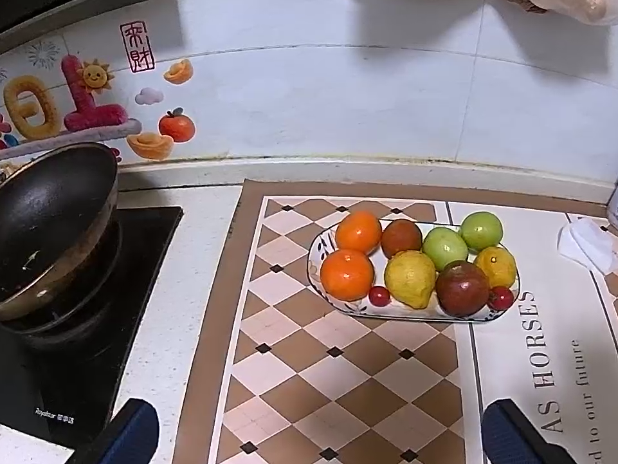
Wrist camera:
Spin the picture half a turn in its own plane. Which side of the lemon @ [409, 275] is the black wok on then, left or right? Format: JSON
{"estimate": "right"}
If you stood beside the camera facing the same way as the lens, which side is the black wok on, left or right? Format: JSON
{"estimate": "left"}
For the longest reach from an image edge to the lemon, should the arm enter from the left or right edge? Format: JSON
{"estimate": "left"}
